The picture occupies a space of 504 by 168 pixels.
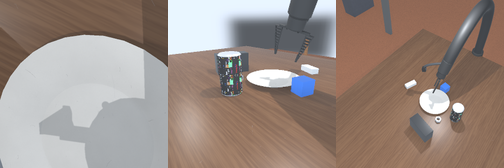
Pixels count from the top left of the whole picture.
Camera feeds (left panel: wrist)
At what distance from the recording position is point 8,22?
0.240m

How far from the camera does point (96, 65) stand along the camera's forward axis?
7.94 inches

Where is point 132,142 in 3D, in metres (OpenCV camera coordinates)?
(0.042, 0.051, 0.207)

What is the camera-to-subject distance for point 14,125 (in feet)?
0.784

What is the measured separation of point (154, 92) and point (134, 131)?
0.134 ft

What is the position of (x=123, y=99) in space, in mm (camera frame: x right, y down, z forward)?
(33, 13, 205)

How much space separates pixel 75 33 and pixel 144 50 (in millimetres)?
68

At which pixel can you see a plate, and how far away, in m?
[98, 110], 0.214 m

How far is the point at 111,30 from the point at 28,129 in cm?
12.3

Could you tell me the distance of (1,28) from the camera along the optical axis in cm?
24.4

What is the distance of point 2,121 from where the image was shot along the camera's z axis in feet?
0.782

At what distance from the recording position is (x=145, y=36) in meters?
0.194

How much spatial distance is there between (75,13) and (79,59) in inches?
1.67

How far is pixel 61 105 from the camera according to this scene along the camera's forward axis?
0.227 meters

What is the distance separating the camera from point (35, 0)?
225 mm
